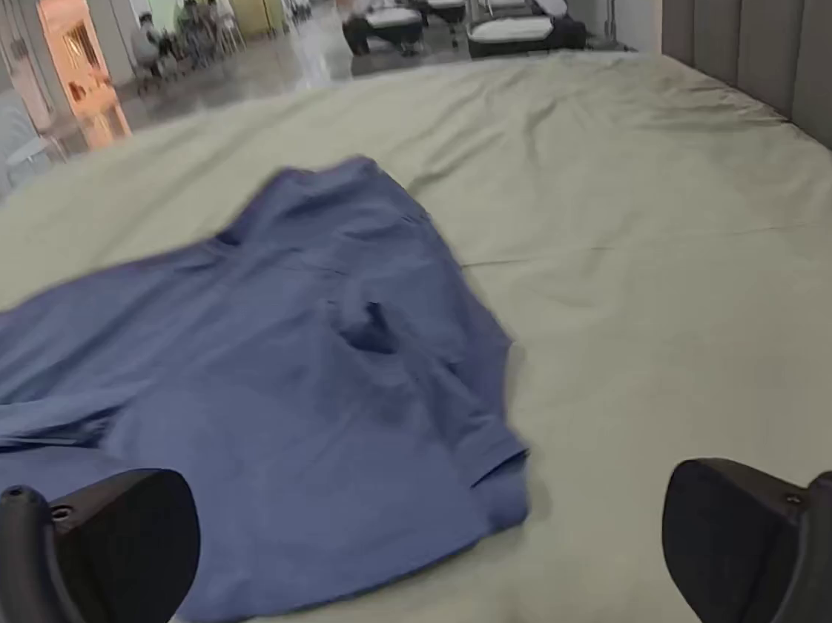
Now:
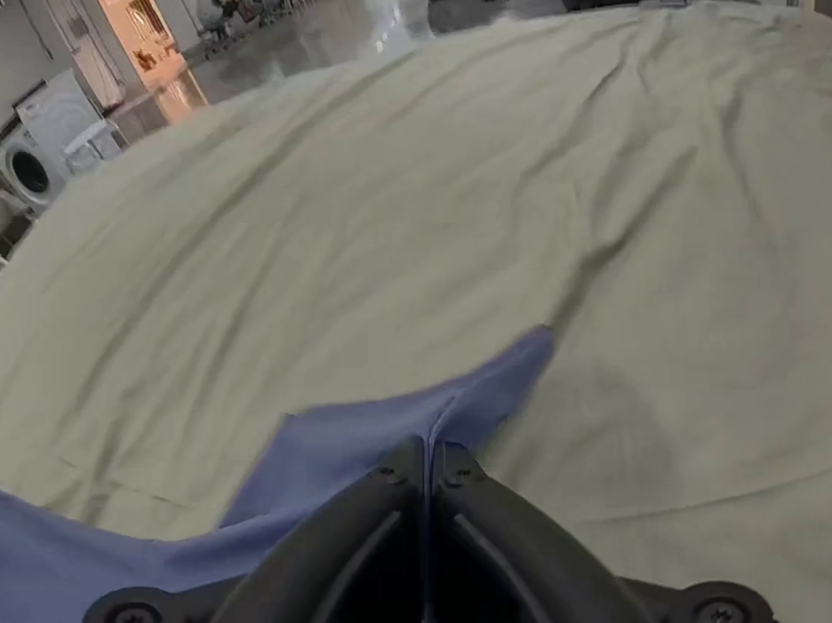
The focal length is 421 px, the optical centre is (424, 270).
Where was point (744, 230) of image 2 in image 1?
[522, 165]
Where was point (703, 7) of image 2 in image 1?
[563, 56]
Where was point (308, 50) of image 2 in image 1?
[234, 93]
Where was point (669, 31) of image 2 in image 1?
[526, 71]
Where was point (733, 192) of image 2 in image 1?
[522, 150]
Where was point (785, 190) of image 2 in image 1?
[561, 147]
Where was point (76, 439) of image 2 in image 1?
[69, 310]
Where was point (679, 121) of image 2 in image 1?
[501, 120]
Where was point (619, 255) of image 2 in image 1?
[439, 178]
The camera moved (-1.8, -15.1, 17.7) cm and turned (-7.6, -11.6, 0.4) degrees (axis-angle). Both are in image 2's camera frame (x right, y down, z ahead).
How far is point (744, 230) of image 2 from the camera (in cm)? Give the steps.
Match in image 1: (522, 165)
Lens distortion: too large to triangulate
Depth by eye ~ 23.1 cm
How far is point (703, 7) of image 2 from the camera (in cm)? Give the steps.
Match in image 1: (563, 56)
Lens distortion: too large to triangulate
Depth by eye ~ 56.5 cm
